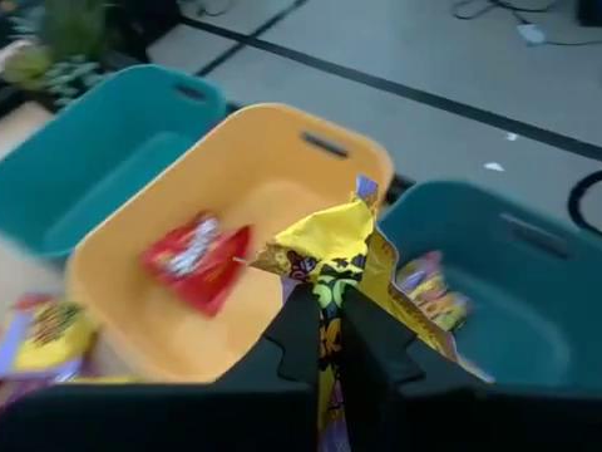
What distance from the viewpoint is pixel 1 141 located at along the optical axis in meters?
0.490

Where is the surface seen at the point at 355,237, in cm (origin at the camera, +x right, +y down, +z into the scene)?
(1.4, 0.3, 10.5)

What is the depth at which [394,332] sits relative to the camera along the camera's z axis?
0.255ft

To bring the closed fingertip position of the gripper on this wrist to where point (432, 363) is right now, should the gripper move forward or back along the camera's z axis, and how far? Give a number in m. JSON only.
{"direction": "back", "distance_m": 0.044}

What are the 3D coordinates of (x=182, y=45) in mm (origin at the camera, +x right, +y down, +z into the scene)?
(-677, -1025, 2289)

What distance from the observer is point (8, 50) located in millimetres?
630

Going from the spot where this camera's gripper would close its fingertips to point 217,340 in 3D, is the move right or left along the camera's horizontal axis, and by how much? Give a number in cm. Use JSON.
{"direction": "left", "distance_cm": 6.8}

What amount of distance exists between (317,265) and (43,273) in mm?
354

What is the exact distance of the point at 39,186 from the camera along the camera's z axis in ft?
1.194

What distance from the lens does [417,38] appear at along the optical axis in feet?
6.557

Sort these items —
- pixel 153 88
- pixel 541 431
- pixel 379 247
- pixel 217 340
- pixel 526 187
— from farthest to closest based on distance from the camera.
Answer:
pixel 526 187, pixel 153 88, pixel 217 340, pixel 379 247, pixel 541 431

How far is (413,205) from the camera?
264 mm

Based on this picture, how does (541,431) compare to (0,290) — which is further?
(0,290)

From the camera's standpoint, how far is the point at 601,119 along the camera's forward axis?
1.522m

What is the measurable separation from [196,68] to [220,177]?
2.008m

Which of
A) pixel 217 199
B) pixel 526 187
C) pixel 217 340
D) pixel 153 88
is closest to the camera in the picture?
pixel 217 340

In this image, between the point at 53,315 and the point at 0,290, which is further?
the point at 0,290

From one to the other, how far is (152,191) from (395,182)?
7.72 inches

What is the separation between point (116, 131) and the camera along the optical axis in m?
0.408

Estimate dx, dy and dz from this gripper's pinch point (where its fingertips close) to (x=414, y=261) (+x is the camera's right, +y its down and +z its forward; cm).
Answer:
(6.9, 0.5, 16.4)

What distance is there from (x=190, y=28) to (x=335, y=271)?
2.677 m

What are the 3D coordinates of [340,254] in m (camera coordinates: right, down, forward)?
(0.010, 0.007, 0.101)

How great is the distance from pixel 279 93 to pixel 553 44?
123.2 cm

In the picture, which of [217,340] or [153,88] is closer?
[217,340]

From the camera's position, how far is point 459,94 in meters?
1.711

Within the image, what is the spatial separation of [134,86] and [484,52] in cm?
188.1

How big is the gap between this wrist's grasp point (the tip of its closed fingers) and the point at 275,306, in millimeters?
204
